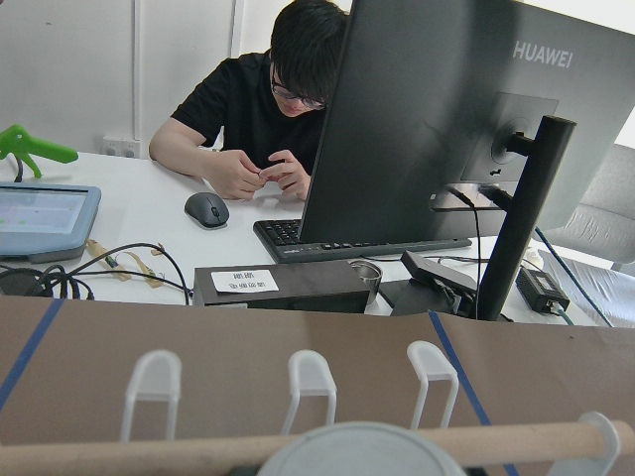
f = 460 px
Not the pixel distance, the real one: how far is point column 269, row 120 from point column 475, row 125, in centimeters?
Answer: Close to 71.2 centimeters.
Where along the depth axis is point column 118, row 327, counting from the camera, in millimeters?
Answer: Estimated at 433 millimeters.
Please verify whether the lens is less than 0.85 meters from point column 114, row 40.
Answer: no
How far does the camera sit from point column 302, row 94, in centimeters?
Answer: The depth is 101.5 centimeters.
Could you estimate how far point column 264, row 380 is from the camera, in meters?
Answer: About 0.409 meters from the camera.
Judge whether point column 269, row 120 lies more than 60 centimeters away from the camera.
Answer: yes
